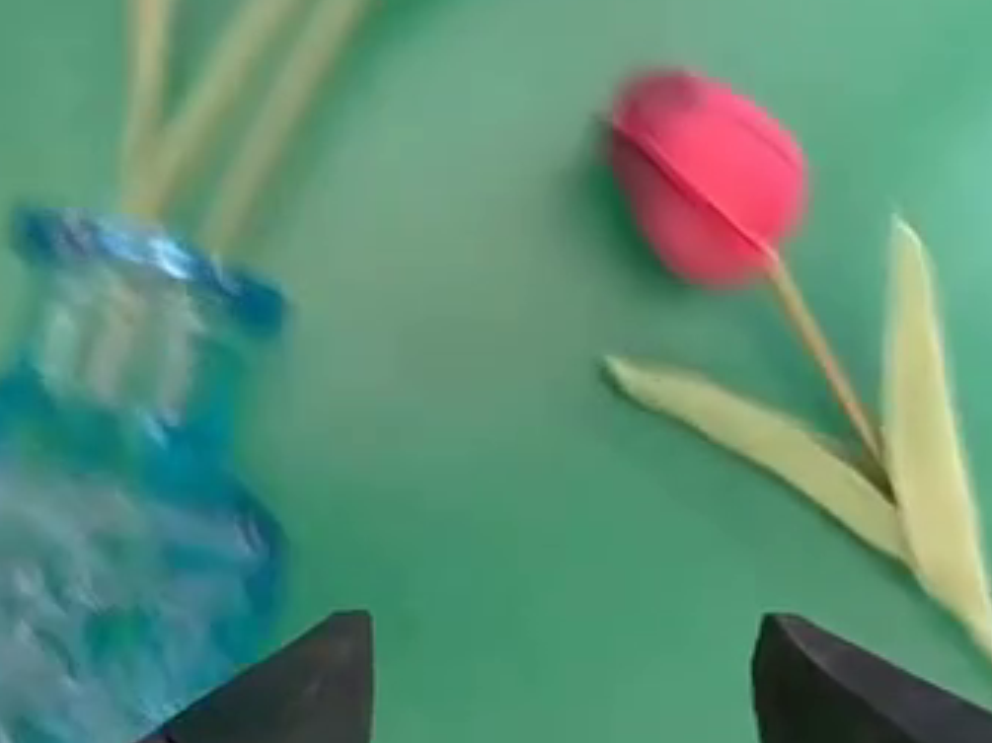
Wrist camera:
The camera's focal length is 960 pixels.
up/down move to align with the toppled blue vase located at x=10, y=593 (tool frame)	3 centimeters down.
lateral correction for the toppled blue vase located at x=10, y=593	Left.
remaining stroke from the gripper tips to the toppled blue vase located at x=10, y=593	8 centimeters.
